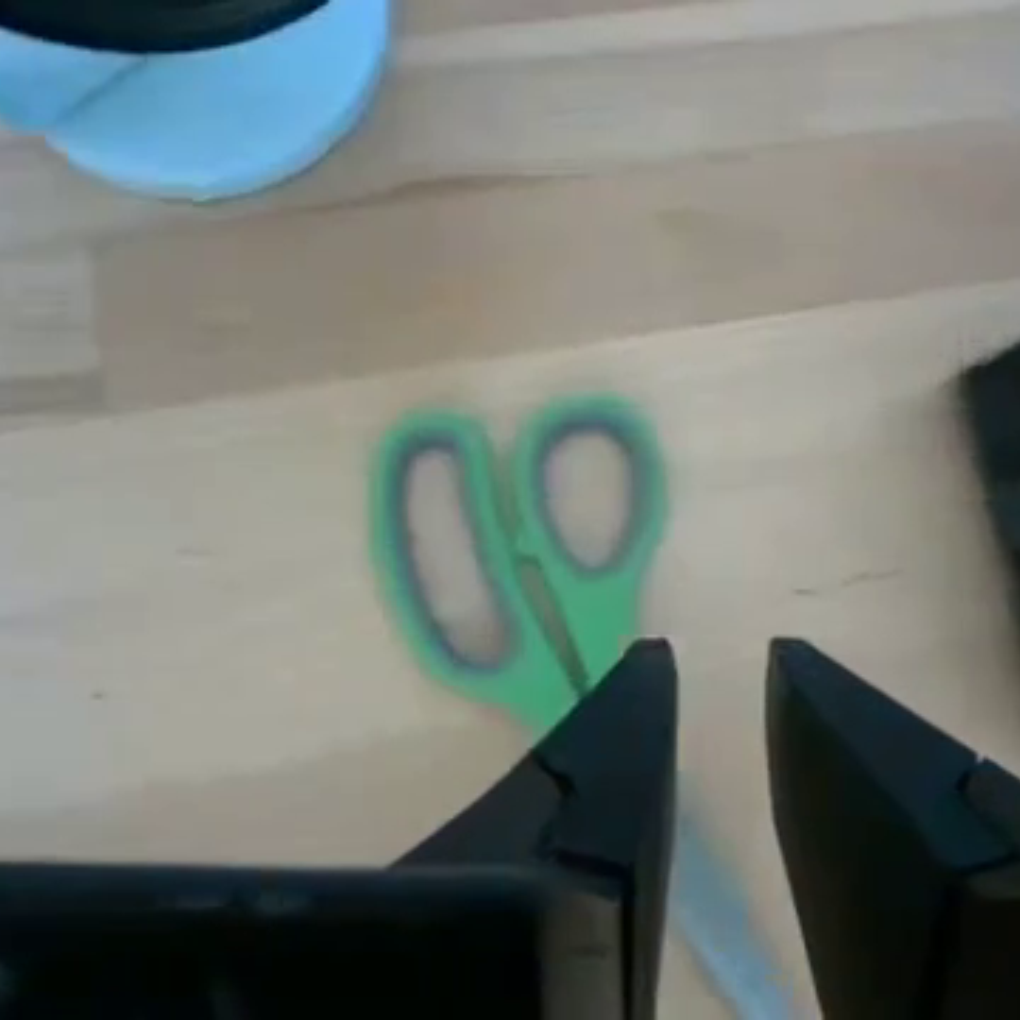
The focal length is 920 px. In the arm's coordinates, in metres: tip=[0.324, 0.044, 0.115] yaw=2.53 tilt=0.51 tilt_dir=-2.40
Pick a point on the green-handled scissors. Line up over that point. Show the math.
Green-handled scissors: pixel (528, 684)
Spot straight below the gripper: (590, 668)
Offset right in the picture ≈ -0.015 m
Offset up in the picture ≈ -0.005 m
Picture right, in the arm's axes = (cos(yaw), sin(yaw)) = (cos(2.53), sin(2.53)) = (-0.819, 0.574)
Picture up, in the arm's axes = (-sin(yaw), cos(yaw)) = (-0.574, -0.819)
Move = offset right × picture right + offset up × picture up = -0.015 × (-0.819, 0.574) + (-0.005) × (-0.574, -0.819) = (0.015, -0.005) m
Goal = tip + move = (0.324, 0.044) + (0.015, -0.005) = (0.339, 0.039) m
Length of the move = √(0.015² + (-0.005)²) = 0.016 m
Lined up to begin with (within 0.02 m)? 0.016 < 0.02, so yes
